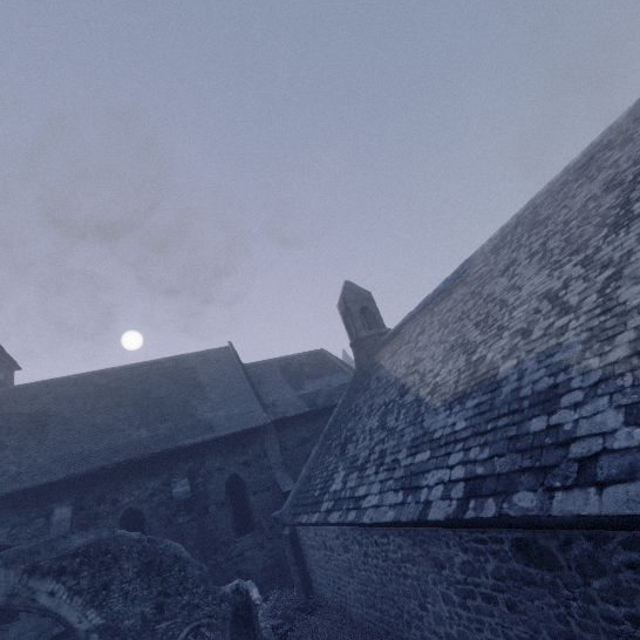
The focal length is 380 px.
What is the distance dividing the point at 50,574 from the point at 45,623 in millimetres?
4920

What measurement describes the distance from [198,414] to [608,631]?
17151 millimetres

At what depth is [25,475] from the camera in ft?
47.7

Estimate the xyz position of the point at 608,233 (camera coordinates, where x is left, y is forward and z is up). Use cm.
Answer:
(-480, 645, 141)

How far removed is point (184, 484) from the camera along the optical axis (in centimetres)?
1552

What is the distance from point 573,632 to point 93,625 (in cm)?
1170

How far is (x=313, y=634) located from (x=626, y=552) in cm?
922

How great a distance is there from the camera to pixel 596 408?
14.7ft

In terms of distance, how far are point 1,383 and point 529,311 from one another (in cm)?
2485

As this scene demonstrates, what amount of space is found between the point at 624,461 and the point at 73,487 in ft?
58.7

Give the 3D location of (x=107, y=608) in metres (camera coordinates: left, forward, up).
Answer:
(5.95, 10.03, -8.10)

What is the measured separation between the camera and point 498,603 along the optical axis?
525 cm

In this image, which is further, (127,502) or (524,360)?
(127,502)

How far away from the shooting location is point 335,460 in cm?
1336

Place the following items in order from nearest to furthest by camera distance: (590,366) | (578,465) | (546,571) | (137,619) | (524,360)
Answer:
(578,465) → (546,571) → (590,366) → (524,360) → (137,619)

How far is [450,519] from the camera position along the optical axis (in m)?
5.63

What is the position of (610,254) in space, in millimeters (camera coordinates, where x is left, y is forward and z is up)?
(-4513, 6027, 992)

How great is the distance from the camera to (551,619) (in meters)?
4.52

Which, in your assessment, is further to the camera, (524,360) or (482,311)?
(482,311)

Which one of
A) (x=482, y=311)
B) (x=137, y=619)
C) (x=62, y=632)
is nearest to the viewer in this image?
(x=482, y=311)

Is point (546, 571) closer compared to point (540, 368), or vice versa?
point (546, 571)

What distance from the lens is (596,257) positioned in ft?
20.8

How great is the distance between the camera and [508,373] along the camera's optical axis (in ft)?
21.6
